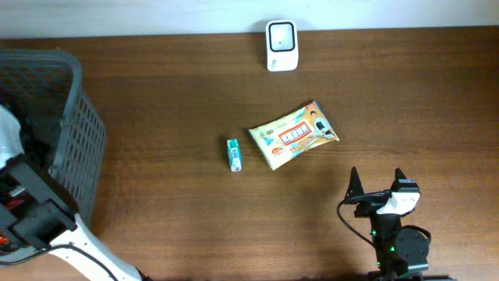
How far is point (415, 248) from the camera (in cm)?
59.5
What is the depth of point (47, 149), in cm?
83.0
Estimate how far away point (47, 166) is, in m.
0.83
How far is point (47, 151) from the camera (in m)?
0.83
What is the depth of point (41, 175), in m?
0.54
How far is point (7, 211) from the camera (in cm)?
51.5
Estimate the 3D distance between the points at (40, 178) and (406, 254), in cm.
58.8
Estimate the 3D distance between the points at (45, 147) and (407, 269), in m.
0.80
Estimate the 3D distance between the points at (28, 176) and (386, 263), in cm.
61.8
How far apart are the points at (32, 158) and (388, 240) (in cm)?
74.8
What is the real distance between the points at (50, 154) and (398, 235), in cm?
75.9
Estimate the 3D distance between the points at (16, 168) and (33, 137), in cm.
26.8
